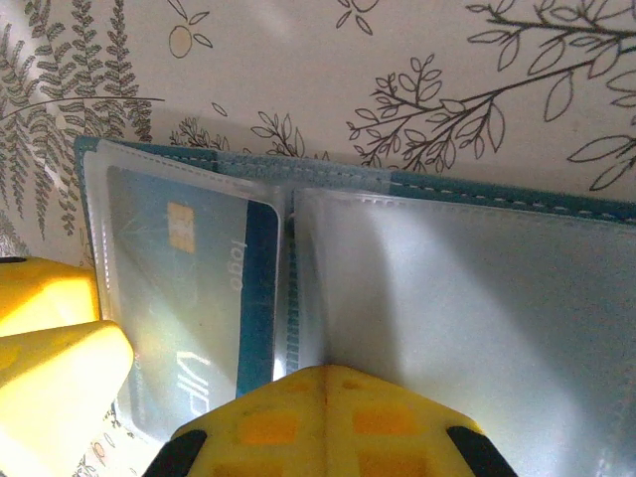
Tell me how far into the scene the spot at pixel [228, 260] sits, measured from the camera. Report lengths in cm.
8.5 centimeters.

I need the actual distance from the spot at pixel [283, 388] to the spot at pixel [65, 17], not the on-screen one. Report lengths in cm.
13.2 centimeters.

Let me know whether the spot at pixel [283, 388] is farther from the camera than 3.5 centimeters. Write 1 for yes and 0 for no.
1

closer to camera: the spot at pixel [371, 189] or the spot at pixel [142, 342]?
The spot at pixel [371, 189].

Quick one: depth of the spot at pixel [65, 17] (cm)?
12.2 centimeters.

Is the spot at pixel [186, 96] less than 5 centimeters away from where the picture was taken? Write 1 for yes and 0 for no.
0

